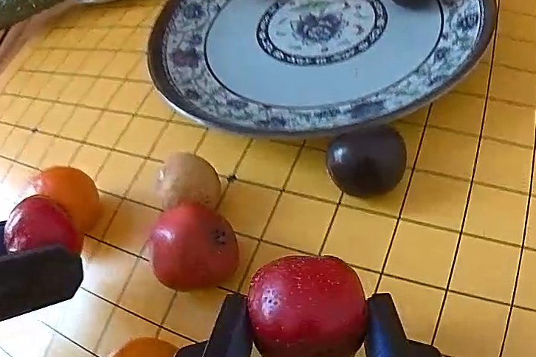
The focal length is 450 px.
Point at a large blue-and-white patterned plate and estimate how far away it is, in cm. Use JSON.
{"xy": [328, 56], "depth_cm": 20.8}
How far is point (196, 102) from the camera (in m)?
0.196
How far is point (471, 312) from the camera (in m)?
0.142
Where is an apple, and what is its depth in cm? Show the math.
Pixel: (307, 302)
Edges: (249, 315), (366, 320)
Size in pixels = sqrt((366 - 249)**2 + (320 - 315)**2) = 117 px
Actual size ~ 2.9 cm
Distance = focal length * actual size / size in pixels = 450 * 2.9 / 117 = 11.2 cm
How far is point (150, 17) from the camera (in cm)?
26.6
